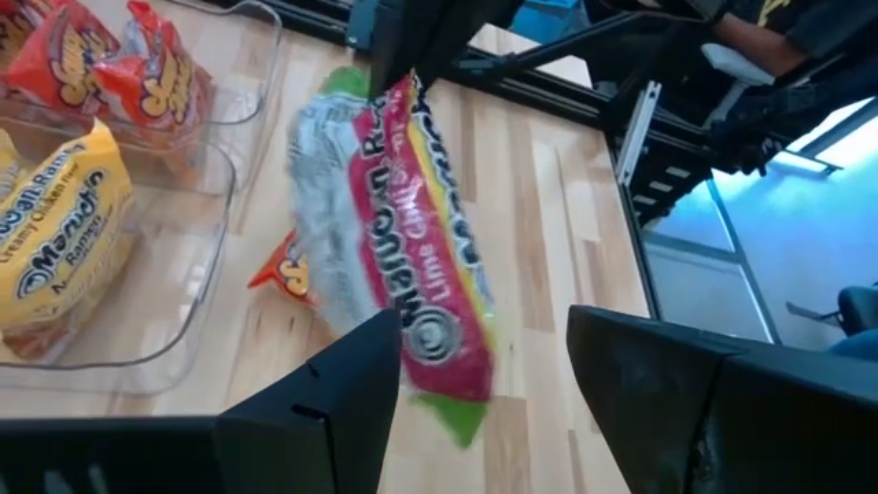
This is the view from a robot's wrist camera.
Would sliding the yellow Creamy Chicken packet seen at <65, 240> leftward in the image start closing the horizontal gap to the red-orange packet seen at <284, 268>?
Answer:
No.
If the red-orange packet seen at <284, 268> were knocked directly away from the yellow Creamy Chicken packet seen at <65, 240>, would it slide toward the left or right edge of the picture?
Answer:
Right.
